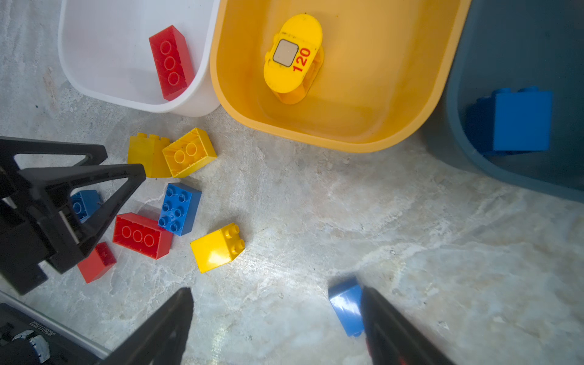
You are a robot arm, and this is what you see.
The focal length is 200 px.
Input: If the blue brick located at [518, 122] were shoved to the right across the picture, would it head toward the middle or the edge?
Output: the edge
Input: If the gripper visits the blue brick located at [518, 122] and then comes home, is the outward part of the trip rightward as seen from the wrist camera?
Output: yes
